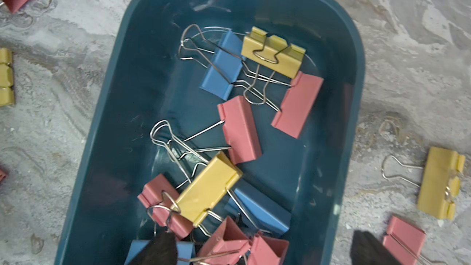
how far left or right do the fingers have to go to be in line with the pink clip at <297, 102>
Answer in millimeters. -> Right by 25 millimeters.
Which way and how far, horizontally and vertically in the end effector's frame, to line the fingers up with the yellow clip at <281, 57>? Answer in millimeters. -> Right by 11 millimeters / up by 31 millimeters.
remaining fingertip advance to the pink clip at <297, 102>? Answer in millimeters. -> Roughly 122 millimeters.
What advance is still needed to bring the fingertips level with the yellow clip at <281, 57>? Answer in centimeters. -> Roughly 13.3 centimeters.
